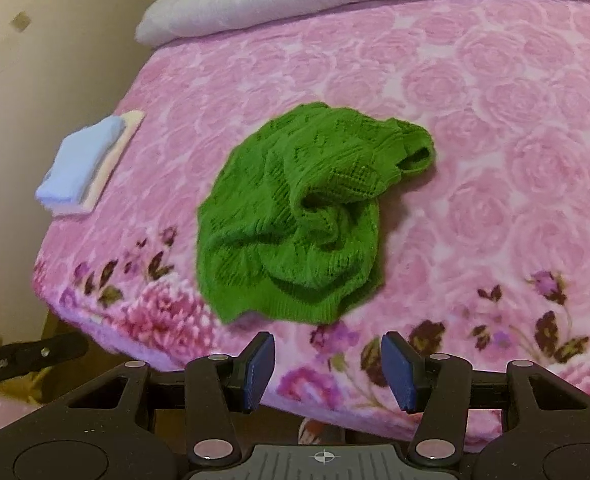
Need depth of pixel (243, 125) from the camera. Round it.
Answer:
74 cm.
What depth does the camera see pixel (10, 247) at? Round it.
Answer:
141 cm.
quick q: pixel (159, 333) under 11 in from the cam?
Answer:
No.
